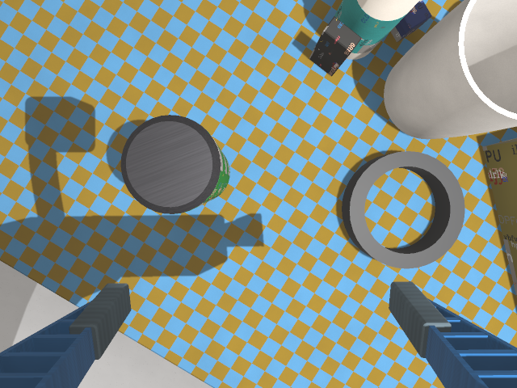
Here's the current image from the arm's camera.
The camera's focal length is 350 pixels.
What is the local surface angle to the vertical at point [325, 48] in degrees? 0 deg.
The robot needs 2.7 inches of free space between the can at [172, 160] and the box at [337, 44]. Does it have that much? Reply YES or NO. YES.
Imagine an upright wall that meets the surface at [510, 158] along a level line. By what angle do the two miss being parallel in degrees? 0 deg.
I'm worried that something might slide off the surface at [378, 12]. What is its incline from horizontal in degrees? 90 deg.
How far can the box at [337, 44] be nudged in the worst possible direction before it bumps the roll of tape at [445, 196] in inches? 3.3 inches.
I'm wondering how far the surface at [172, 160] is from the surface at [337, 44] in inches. 6.4 inches.
